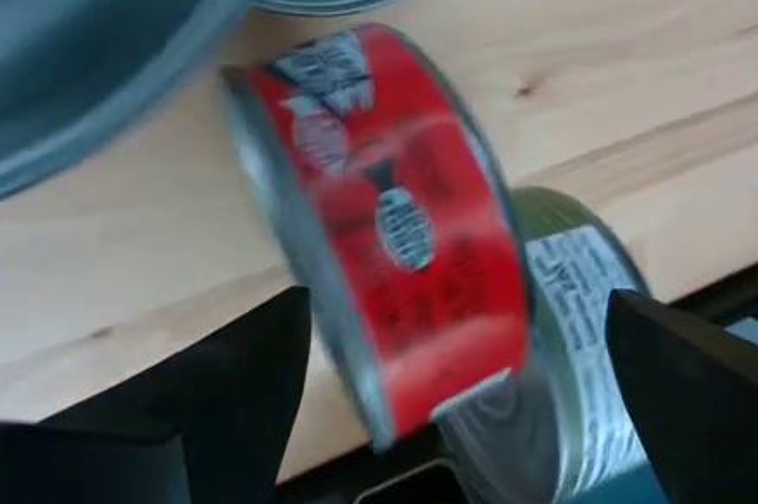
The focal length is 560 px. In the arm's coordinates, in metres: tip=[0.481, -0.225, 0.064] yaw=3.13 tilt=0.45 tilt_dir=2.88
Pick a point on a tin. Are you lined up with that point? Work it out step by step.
Tin: pixel (543, 439)
Where the gripper would land: (442, 311)
Gap right in the picture: about 0.028 m
Gap up in the picture: about -0.044 m
Picture right, in the arm's axes = (cos(yaw), sin(yaw)) = (cos(3.13), sin(3.13)) = (-1.000, 0.012)
Picture up, in the arm's axes = (-sin(yaw), cos(yaw)) = (-0.012, -1.000)
Move = gap right * picture right + gap up * picture up = 0.028 * (-1.000, 0.012) + (-0.044) * (-0.012, -1.000) = (-0.027, 0.044) m
Goal = tip + move = (0.481, -0.225) + (-0.027, 0.044) = (0.454, -0.181) m
Distance to move = sqrt((-0.027)^2 + 0.044^2) = 0.052 m
Lined up (within 0.02 m)? 0.052 >= 0.02, so no
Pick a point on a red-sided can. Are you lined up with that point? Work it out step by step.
Red-sided can: pixel (361, 145)
Where the gripper would land: (442, 311)
Gap right in the picture: about -0.013 m
Gap up in the picture: about 0.034 m
Picture right, in the arm's axes = (cos(yaw), sin(yaw)) = (cos(3.13), sin(3.13)) = (-1.000, 0.012)
Picture up, in the arm's axes = (-sin(yaw), cos(yaw)) = (-0.012, -1.000)
Move = gap right * picture right + gap up * picture up = -0.013 * (-1.000, 0.012) + 0.034 * (-0.012, -1.000) = (0.013, -0.034) m
Goal = tip + move = (0.481, -0.225) + (0.013, -0.034) = (0.494, -0.259) m
Distance to move = sqrt(0.013^2 + (-0.034)^2) = 0.036 m
Lined up (within 0.02 m)? 0.036 >= 0.02, so no
